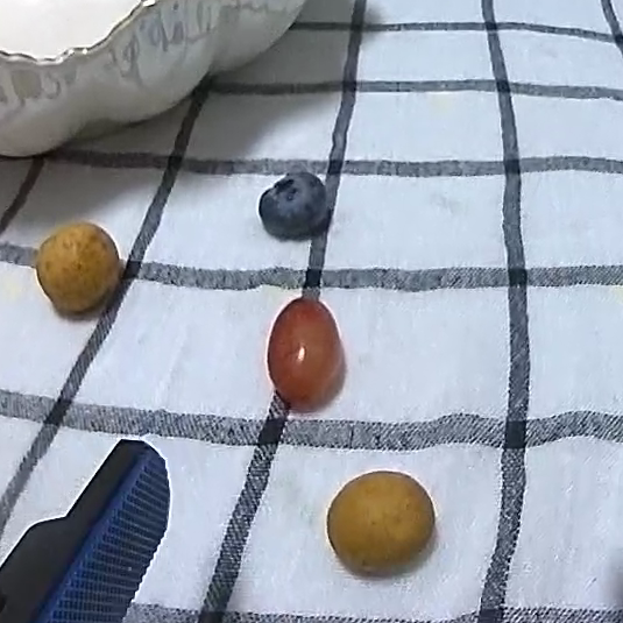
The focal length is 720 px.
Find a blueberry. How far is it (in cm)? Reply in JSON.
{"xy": [297, 206], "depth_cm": 21.8}
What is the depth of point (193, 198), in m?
0.239
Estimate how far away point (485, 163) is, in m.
0.251
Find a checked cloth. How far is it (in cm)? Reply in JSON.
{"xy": [568, 259], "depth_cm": 21.5}
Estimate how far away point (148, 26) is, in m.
0.198
